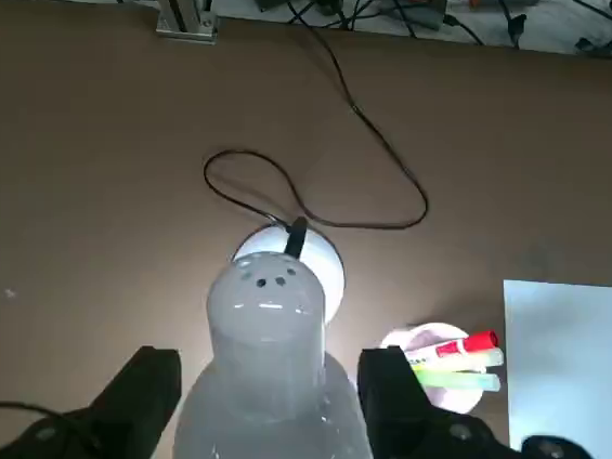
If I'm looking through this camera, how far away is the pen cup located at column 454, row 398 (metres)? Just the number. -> 0.425
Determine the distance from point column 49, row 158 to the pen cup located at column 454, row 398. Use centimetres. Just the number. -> 55.7
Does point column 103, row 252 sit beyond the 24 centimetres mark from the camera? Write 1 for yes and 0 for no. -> 1
